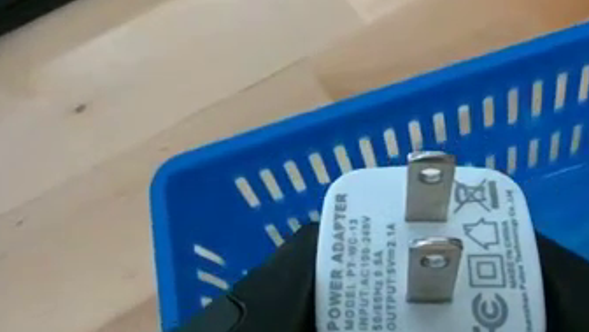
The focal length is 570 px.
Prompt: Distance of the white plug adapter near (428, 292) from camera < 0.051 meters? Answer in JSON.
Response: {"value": false}

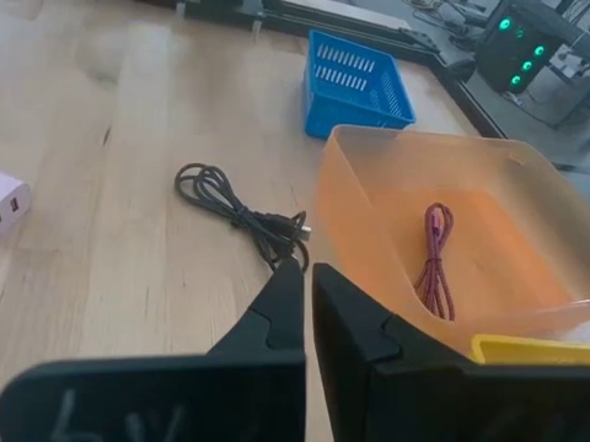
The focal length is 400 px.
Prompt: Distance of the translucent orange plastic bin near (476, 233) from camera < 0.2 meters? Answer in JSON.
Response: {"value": false}

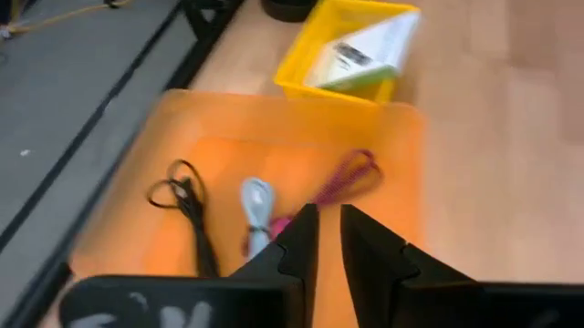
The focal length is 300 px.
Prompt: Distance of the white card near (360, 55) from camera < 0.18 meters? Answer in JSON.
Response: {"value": false}

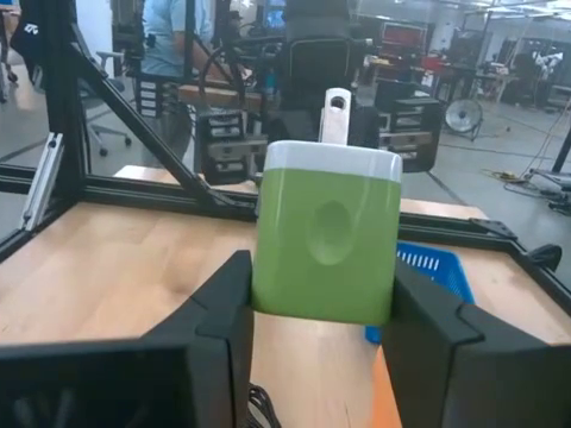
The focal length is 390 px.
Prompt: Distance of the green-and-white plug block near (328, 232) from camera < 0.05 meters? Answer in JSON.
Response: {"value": false}

